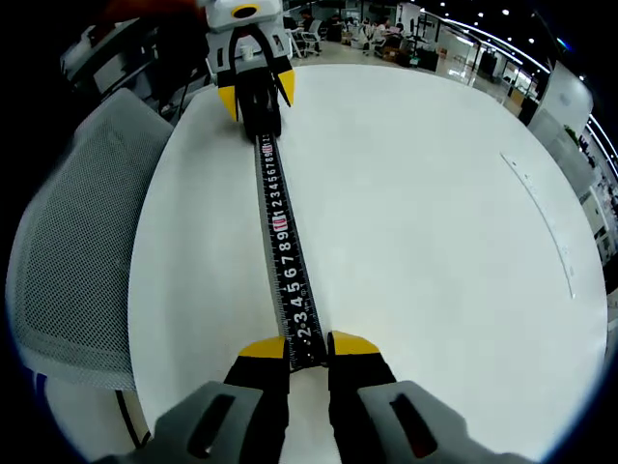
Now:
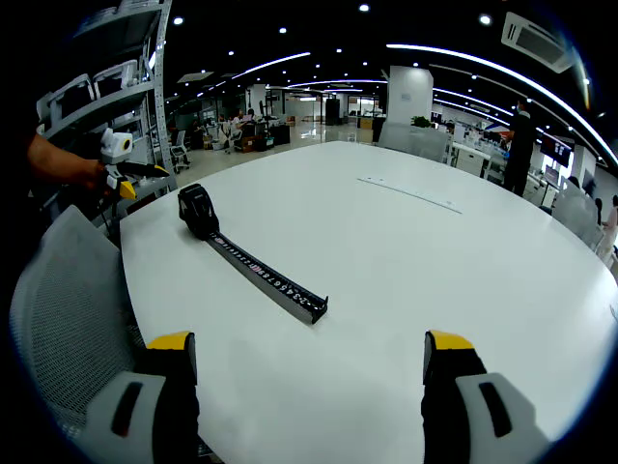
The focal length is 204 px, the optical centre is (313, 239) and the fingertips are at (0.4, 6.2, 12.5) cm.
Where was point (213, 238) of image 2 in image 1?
[263, 143]
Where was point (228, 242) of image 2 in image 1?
[276, 156]
